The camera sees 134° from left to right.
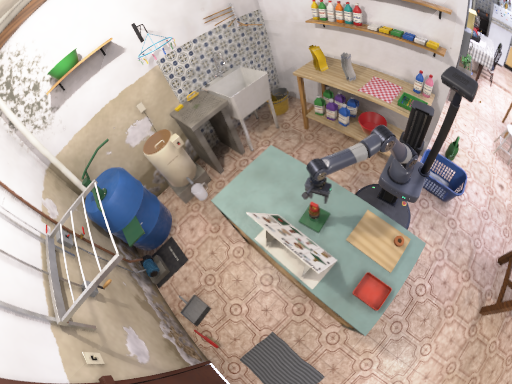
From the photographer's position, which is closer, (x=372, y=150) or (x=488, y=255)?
(x=372, y=150)

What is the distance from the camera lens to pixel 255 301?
1787 mm

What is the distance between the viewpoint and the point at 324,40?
1.982 metres

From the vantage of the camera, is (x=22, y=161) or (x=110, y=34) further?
(x=110, y=34)

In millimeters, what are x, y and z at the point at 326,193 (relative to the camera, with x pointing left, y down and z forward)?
(-295, 6, 884)

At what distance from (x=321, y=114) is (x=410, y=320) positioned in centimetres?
237.7

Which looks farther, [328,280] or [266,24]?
[266,24]

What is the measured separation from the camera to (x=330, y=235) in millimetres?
1092

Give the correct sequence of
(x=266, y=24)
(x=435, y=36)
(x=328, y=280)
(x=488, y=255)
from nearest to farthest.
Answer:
(x=328, y=280) → (x=435, y=36) → (x=488, y=255) → (x=266, y=24)

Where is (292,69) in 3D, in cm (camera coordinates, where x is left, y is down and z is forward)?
(-51.6, -173.2, 273.5)

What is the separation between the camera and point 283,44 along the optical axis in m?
2.457

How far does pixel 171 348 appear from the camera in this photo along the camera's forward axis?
1.317 metres

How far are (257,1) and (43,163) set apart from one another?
3.114m

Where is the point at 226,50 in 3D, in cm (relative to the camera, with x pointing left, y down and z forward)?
(36.0, -172.8, 227.2)

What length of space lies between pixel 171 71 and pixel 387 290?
102.99 inches

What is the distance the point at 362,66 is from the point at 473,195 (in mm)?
1958

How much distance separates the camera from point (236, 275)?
77.27 inches

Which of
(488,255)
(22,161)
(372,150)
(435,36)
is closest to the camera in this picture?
(372,150)

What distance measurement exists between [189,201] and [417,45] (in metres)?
2.866

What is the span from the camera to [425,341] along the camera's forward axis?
115.2cm

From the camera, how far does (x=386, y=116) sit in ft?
7.045

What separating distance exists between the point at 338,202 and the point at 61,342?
165.0cm

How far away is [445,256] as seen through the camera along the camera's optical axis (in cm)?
146.9
